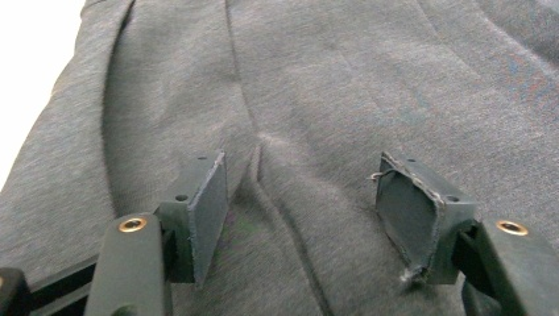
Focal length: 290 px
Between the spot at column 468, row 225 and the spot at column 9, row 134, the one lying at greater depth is the spot at column 9, row 134.
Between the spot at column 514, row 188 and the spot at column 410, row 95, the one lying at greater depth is the spot at column 410, row 95.
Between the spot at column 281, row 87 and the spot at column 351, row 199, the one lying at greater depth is the spot at column 281, row 87.
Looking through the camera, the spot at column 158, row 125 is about 0.13m away.
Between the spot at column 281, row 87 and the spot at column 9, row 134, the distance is 0.13m.
